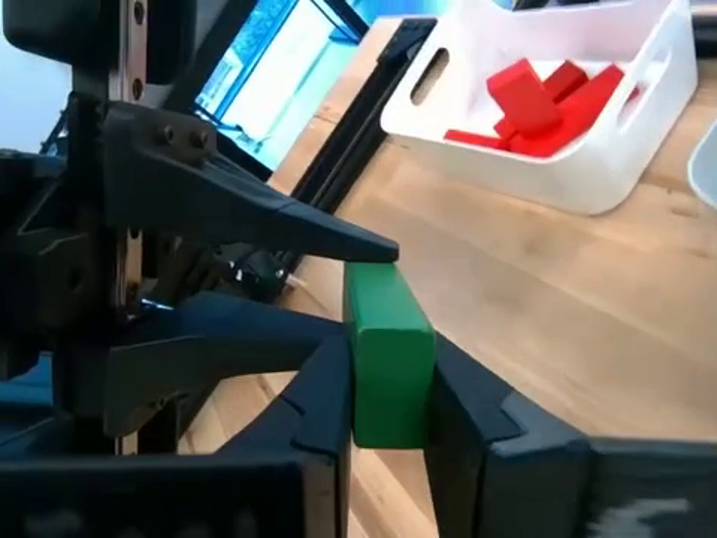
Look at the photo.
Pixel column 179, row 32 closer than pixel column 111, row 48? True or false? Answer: false
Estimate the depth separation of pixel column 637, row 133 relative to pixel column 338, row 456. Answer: My estimate is 24.7 cm.
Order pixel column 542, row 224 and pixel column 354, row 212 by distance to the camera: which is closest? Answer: It's pixel column 542, row 224.
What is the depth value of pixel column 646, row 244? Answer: It's about 31.3 cm away.
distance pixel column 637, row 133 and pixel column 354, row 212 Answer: About 28.3 cm.
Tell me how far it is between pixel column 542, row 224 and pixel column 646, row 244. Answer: My estimate is 7.3 cm.
